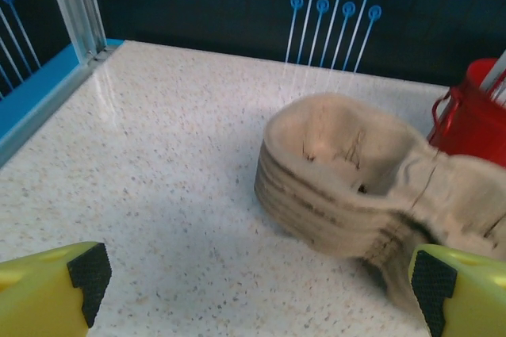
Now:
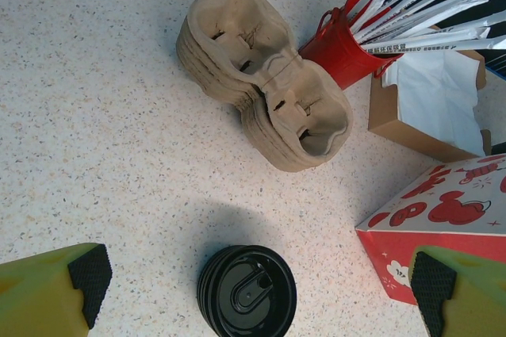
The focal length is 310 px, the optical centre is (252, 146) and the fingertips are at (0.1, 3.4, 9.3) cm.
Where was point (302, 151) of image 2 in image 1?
out of view
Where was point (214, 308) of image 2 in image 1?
out of view
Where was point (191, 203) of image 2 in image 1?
out of view
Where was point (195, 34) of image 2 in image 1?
[282, 159]
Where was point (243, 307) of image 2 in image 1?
out of view
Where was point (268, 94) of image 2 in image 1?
[430, 221]
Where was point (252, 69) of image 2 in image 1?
[378, 191]
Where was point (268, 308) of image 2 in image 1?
out of view
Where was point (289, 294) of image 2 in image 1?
out of view
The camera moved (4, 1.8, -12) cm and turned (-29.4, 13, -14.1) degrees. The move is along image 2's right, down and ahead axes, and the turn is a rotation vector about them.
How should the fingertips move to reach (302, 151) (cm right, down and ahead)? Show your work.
Match in image 1: out of view, so can't triangulate
Depth ≈ 31.7 cm
Right of the camera = (x − centre x) × depth ÷ focal length = (302 − 252) × 31.7 ÷ 310 = 5.1 cm
Down from the camera = (y − centre y) × depth ÷ focal length = (151 − 146) × 31.7 ÷ 310 = 0.5 cm
Offset = (right, down, depth) − fingertips = (5.1, 0.5, 31.7) − (0.1, 3.4, 9.3) = (5.0, -2.9, 22.4) cm
If I closed now, would that point be between the fingertips? no
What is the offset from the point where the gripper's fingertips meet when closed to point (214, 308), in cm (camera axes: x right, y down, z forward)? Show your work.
Match in image 1: out of view, so can't triangulate
Depth ≈ 27.2 cm
Right of the camera ≈ -3.4 cm
Down from the camera ≈ 14.4 cm
Offset = (right, down, depth) − fingertips = (-3.4, 14.4, 27.2) − (0.1, 3.4, 9.3) = (-3.5, 11.0, 17.9) cm
If I closed now, would that point be between the fingertips? no
